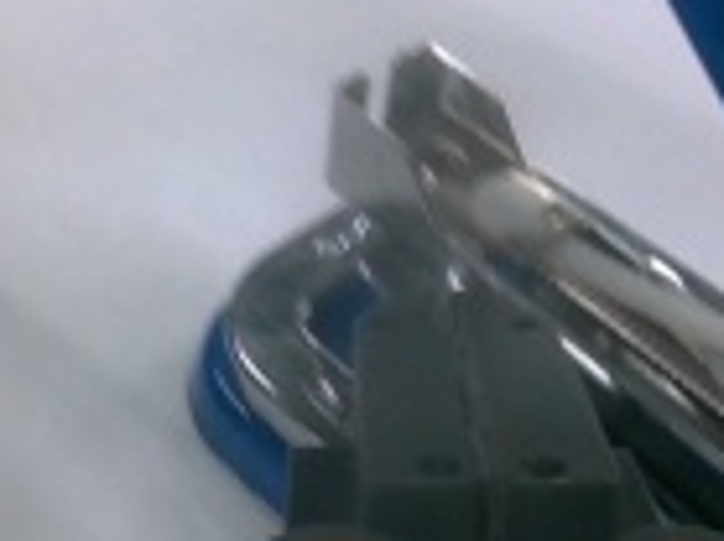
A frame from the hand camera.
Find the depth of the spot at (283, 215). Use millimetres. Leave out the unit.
167
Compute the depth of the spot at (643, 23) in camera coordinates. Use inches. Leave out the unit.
8.0
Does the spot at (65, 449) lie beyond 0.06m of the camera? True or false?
true
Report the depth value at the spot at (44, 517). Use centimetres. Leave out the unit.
13.1
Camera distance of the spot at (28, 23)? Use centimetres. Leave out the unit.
19.6
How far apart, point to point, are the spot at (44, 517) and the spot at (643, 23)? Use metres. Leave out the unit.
0.135
